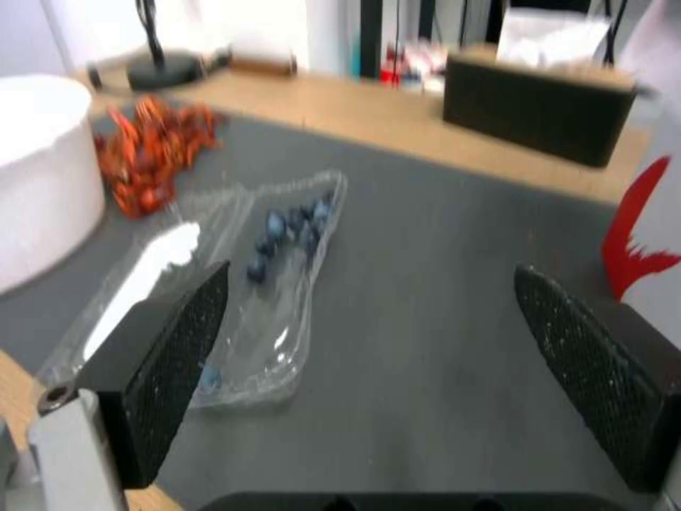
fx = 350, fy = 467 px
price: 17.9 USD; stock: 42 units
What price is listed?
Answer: 17.9 USD
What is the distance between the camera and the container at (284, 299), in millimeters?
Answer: Maybe 300 mm.
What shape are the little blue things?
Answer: They are small and round, like little balls.
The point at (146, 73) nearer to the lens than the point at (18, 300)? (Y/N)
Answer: N
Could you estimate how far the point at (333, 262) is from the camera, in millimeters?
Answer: Roughly 329 mm from the viewpoint.
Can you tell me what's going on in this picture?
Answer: A gripper's two black fingers reach over a dark grey mat on a wooden surface, with a clear plastic bag holding some small blue round items, a pile of reddish-orange objects, a white tub and a dark box around it.
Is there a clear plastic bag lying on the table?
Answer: Yes, there is.
